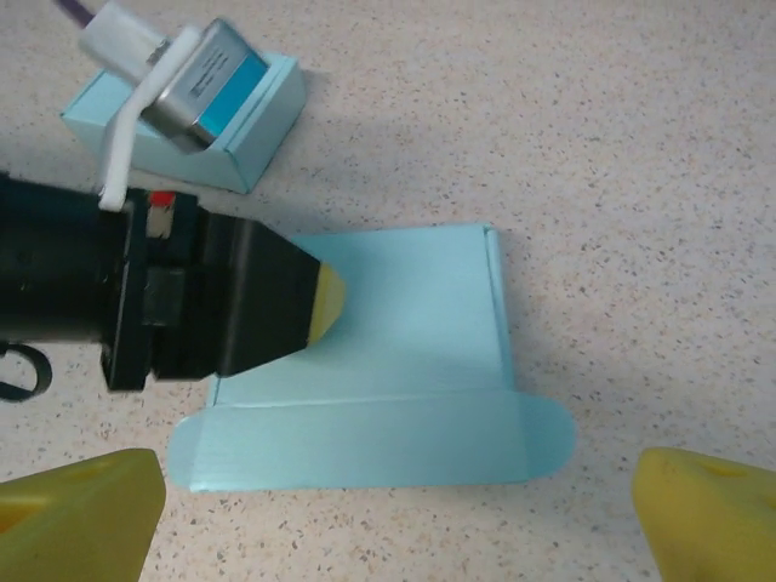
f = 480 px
**Question:** The box at (x=233, y=164) is on the left or the right of the end effector?
**Answer:** left

**Question:** What's the forward offset of the box at (x=233, y=164) from the fingertips along the tool axis? Round it.
**Answer:** 26 cm

